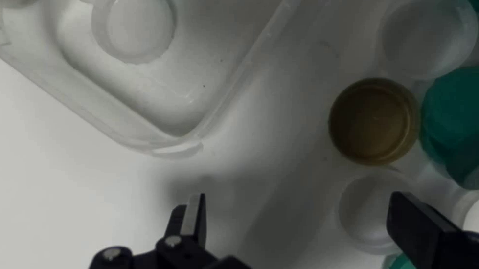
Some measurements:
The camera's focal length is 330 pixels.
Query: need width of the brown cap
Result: around 0.040 m
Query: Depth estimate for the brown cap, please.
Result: around 0.157 m
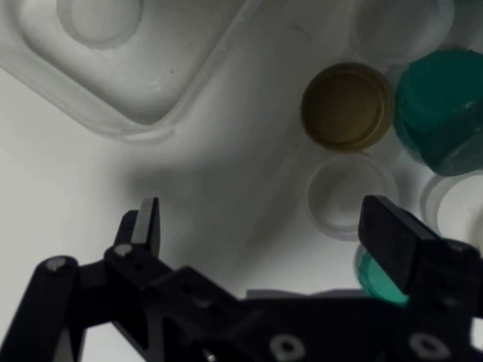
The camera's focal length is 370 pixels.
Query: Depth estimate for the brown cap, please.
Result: around 0.169 m
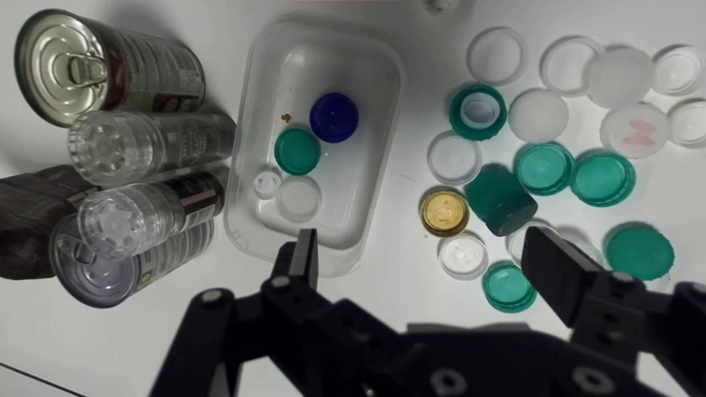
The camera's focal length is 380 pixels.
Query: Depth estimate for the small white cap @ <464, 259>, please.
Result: around 0.320 m
